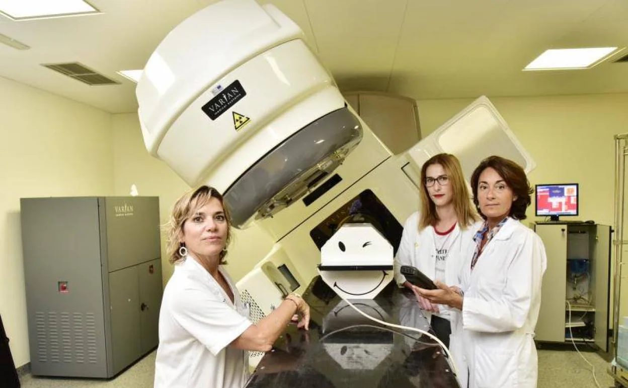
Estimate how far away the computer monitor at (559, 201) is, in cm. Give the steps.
Edge pixels: (535, 201), (578, 201)
Physical span: about 33.9 cm
Apparent span = 578 - 535 = 43 px
Focal length: about 400 px
Depth = focal length * physical span / apparent span = 400 * 33.9 / 43 = 315.3 cm
